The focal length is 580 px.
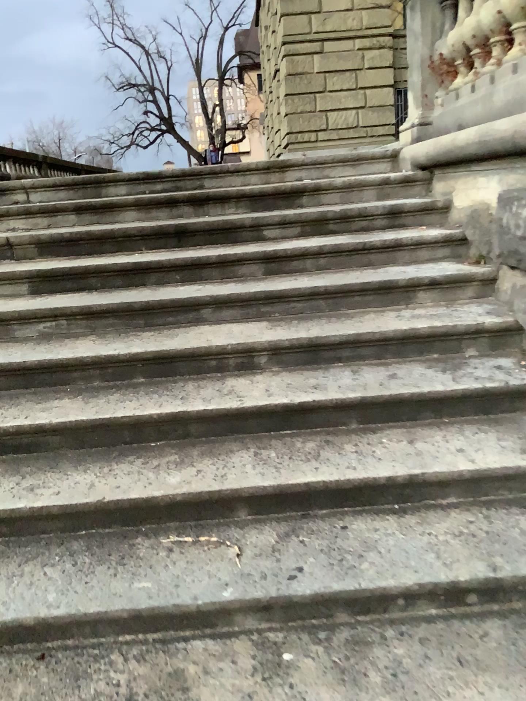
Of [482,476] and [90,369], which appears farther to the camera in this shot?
[90,369]

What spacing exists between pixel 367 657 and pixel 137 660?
1.96 ft

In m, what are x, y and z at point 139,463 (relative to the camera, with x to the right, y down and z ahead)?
(-0.41, 0.41, 1.96)

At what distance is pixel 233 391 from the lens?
216 centimetres

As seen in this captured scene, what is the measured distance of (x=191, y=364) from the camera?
7.87 ft

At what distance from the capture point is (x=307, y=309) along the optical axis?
2543mm

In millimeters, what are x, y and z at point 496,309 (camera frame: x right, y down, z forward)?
(976, -139, 2416)

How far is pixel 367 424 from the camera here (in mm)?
2092

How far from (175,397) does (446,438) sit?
0.97 m

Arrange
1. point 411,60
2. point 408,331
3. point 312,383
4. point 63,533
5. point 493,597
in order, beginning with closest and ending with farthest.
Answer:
1. point 493,597
2. point 63,533
3. point 312,383
4. point 408,331
5. point 411,60

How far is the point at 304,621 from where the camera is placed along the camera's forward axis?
159 cm

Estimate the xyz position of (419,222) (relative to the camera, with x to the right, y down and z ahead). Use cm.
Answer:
(84, -65, 309)

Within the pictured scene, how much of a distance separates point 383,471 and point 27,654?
44.4 inches

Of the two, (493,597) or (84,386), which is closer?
(493,597)

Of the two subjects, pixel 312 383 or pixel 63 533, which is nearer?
pixel 63 533

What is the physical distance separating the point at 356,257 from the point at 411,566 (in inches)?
65.6

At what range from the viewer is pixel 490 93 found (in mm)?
2783

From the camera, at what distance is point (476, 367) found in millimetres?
2186

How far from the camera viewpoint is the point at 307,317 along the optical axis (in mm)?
2463

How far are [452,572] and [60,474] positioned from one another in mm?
1253

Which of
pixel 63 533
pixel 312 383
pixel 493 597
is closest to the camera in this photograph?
pixel 493 597

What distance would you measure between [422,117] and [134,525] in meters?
3.14

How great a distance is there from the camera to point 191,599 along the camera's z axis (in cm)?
157
